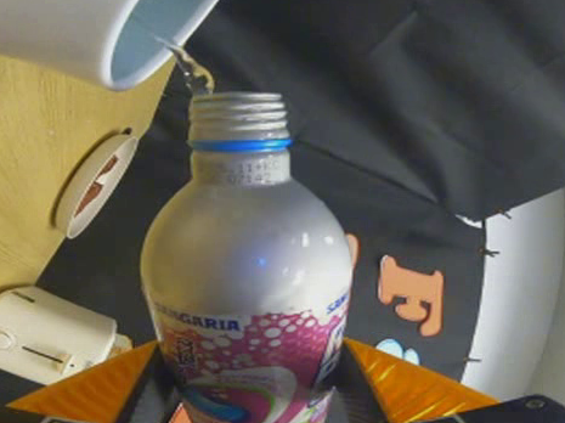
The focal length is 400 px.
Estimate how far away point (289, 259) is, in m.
0.098
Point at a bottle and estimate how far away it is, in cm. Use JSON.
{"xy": [246, 257], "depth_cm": 9.6}
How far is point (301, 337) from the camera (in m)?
0.104
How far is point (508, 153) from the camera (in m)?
0.859
